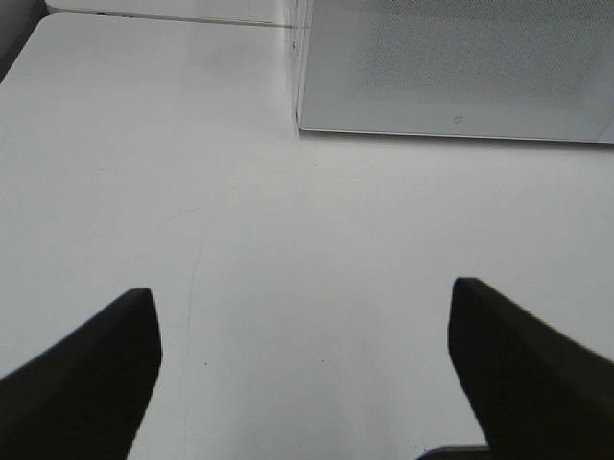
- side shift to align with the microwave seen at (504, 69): Right 20.1 centimetres.
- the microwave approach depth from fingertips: 38.2 centimetres.
